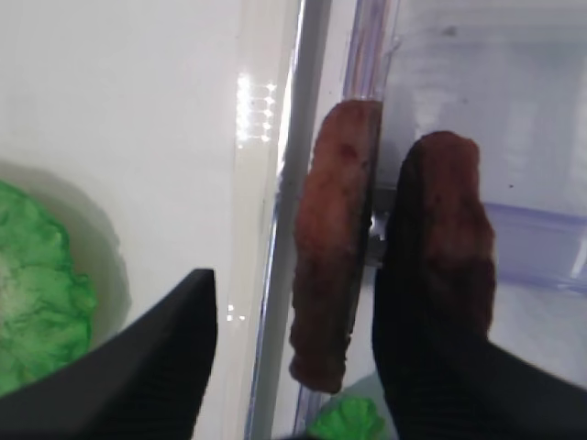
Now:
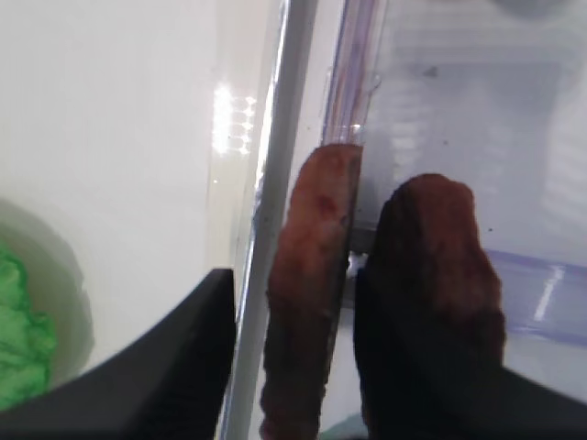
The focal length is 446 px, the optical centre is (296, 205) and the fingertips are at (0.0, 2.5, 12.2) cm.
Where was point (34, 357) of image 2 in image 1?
[76, 315]
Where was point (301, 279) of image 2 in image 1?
[325, 219]
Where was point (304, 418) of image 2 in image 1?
[330, 353]
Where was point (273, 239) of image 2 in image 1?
[296, 201]
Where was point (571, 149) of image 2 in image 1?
out of view
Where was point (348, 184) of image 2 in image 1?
[368, 134]
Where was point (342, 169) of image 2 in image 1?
[363, 120]
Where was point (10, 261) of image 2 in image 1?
[52, 225]
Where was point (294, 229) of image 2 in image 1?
[318, 174]
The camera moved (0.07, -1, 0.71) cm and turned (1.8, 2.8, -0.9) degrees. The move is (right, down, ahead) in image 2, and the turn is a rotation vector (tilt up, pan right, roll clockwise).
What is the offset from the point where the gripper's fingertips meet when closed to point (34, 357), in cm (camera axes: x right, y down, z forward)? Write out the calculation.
Same point in image 1: (76, 315)
Lens distortion: small
Without the rotation = (76, 315) rotated by (-1.8, -2.8, 0.9) degrees = (44, 329)
Disparity in y = 329 − 357 = -28 px
Pixels from centre = 329 − 205 = 124 px
Depth = (focal length × move down − pixels from centre × move ahead) ÷ disparity = (446 × (-1) − 124 × 0.71) ÷ (-28) = (-446 − 88.04) ÷ (-28) = -534.04 ÷ (-28) = 19.1 cm
Right of the camera ≈ -11.1 cm
Down from the camera ≈ 6.4 cm
Offset = (right, down, depth) − fingertips = (-11.1, 6.4, 19.1) − (0.0, 2.5, 12.2) = (-11.1, 3.9, 6.9) cm
Between the fingers? no
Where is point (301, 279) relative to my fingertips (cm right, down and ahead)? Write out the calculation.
Same point in image 1: (325, 219)
Lens distortion: small
Without the rotation = (325, 219) rotated by (-1.8, -2.8, 0.9) degrees = (303, 233)
Disparity in y = 233 − 279 = -46 px
Pixels from centre = 233 − 205 = 28 px
Depth = (focal length × move down − pixels from centre × move ahead) ÷ disparity = (446 × (-1) − 28 × 0.71) ÷ (-46) = (-446 − 19.88) ÷ (-46) = -465.88 ÷ (-46) = 10.1 cm
Right of the camera = (x − centre x) × depth ÷ focal length = (301 − 296) × 10.1 ÷ 446 = 0.1 cm
Down from the camera = (y − centre y) × depth ÷ focal length = (279 − 205) × 10.1 ÷ 446 = 1.7 cm
Offset = (right, down, depth) − fingertips = (0.1, 1.7, 10.1) − (0.0, 2.5, 12.2) = (0.1, -0.8, -2.1) cm
Between the fingers? maybe
